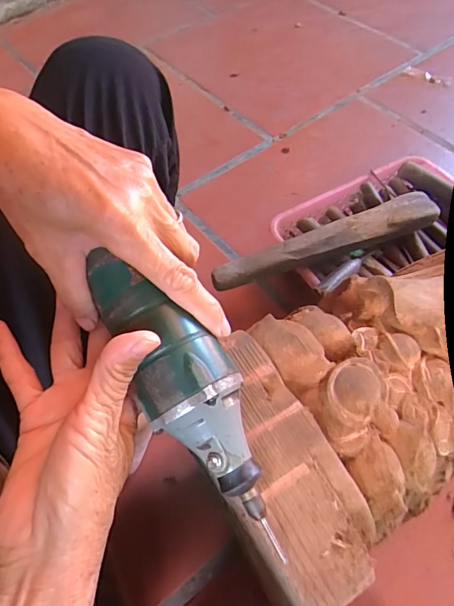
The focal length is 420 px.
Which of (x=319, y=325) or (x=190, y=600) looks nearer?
(x=319, y=325)

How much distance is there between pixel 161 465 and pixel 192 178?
1.738ft

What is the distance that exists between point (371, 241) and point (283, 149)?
365mm

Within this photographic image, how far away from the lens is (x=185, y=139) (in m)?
0.849

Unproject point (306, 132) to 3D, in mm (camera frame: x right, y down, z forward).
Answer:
(168, -362, 894)

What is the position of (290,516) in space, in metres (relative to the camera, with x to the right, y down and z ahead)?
(0.036, 0.120, 0.239)

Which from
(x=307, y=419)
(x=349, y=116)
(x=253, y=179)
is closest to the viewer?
(x=307, y=419)

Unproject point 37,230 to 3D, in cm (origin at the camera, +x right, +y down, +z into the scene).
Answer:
(-9.7, -3.7, 21.8)

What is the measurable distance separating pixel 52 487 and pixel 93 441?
27mm

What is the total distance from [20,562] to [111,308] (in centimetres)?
12.8

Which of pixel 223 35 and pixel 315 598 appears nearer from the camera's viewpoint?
pixel 315 598

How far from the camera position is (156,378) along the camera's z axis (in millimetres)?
222

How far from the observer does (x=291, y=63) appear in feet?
3.389

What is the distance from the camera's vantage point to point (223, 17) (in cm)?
115.7

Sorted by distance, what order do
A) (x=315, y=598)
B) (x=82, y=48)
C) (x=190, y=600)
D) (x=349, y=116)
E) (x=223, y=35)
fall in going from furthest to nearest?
(x=223, y=35)
(x=349, y=116)
(x=190, y=600)
(x=82, y=48)
(x=315, y=598)

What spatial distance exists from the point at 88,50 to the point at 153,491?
479 millimetres

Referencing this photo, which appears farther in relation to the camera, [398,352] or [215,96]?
[215,96]

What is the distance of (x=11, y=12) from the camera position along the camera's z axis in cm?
119.7

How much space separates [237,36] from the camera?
109.9 centimetres

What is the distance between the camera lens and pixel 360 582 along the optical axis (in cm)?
22.0

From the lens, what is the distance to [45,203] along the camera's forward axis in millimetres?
208

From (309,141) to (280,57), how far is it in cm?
32.5

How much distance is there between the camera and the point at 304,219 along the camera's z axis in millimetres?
650
